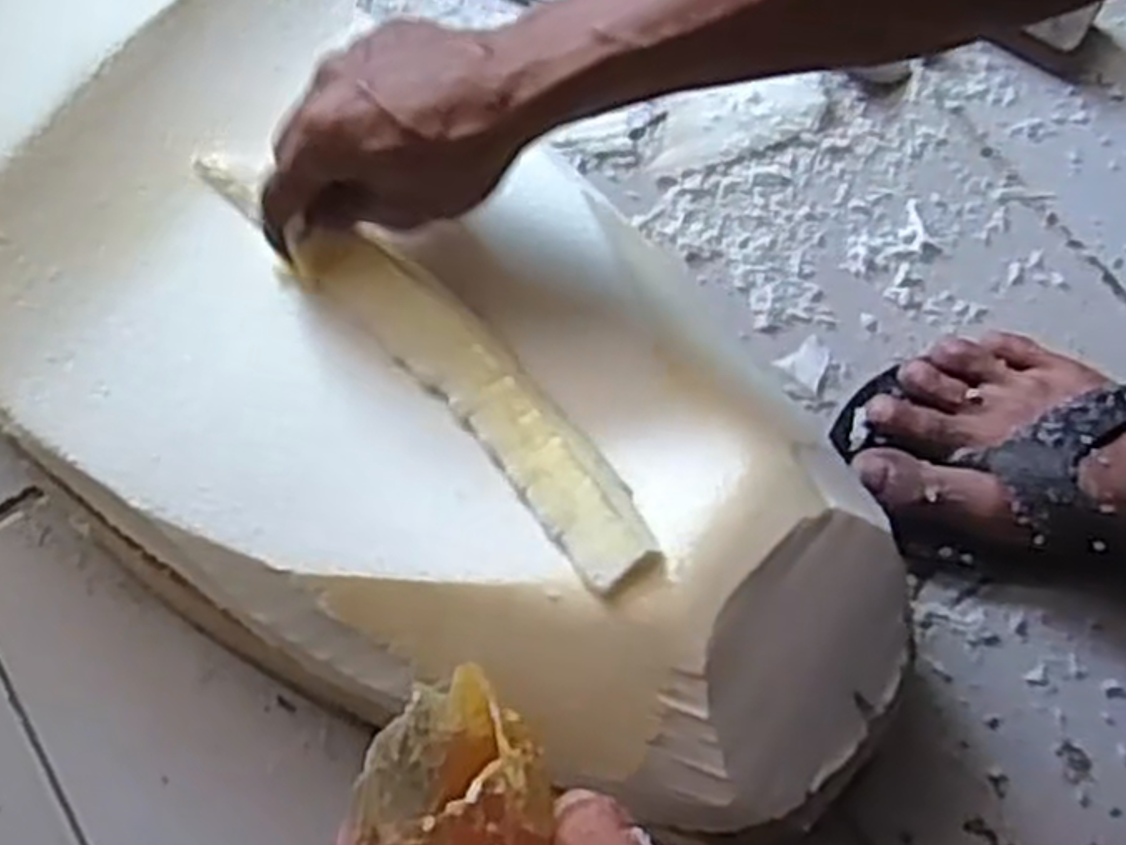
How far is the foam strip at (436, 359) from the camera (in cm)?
52.4
